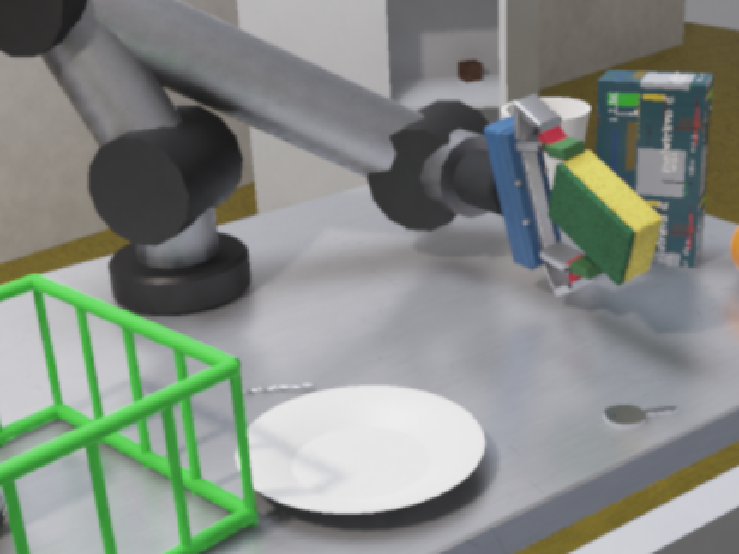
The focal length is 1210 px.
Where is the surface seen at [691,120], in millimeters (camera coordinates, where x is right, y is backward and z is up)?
(270, -1019, 130)

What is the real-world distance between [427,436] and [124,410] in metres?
0.240

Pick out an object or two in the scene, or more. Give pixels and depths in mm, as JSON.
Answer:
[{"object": "sponge", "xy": [604, 216], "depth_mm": 876}, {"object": "box", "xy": [660, 150], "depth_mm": 1038}, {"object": "key", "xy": [633, 415], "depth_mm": 821}]

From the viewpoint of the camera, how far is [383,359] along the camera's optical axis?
0.932m

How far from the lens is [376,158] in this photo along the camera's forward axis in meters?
1.073

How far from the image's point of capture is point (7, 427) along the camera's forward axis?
0.839 meters

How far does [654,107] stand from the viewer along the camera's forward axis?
102.7 cm

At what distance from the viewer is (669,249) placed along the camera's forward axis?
106.8 cm

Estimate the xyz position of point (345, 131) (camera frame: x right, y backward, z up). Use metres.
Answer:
(-0.021, -1.057, 0.126)

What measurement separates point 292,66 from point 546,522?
482 mm

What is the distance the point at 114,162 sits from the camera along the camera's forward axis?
99.7 centimetres

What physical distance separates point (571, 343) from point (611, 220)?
0.382 ft

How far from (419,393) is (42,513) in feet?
0.868

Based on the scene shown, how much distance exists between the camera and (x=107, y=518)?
645mm

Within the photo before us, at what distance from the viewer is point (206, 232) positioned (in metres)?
1.045
